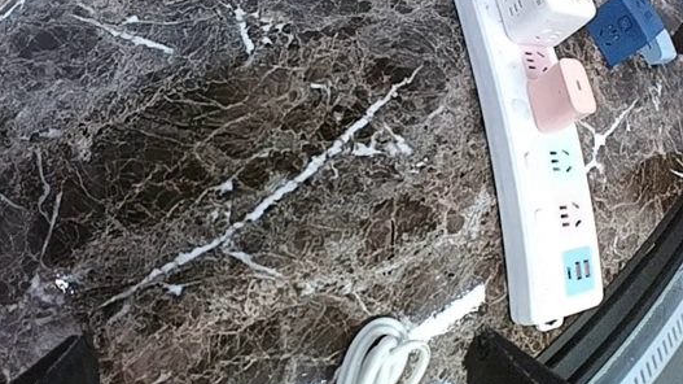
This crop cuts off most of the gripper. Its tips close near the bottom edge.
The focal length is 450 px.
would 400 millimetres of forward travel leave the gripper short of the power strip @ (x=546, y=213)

No.

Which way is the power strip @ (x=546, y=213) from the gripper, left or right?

right

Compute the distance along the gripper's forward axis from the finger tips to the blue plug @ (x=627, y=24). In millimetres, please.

Approx. 287 millimetres.

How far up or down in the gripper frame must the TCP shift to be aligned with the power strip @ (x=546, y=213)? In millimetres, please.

Go 78 millimetres down.

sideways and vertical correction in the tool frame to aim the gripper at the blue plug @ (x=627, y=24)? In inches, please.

Shift 13.4 inches right and 1.8 inches up.

